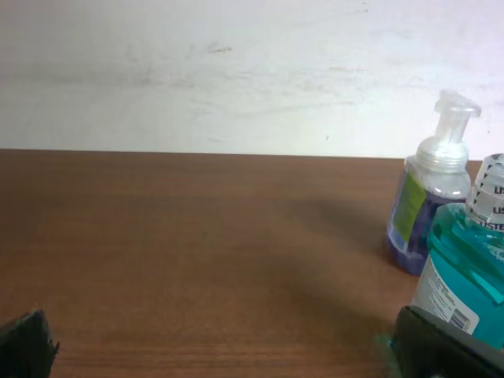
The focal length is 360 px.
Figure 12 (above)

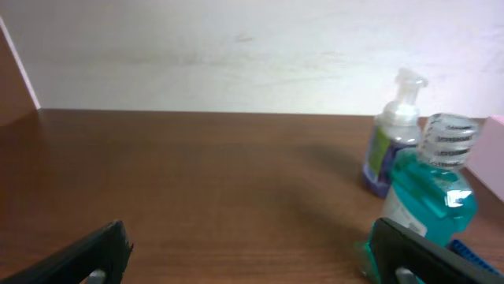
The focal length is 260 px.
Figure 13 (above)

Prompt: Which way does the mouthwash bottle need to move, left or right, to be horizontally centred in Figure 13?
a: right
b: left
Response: b

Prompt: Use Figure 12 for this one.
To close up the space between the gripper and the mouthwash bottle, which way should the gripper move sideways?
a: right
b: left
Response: a

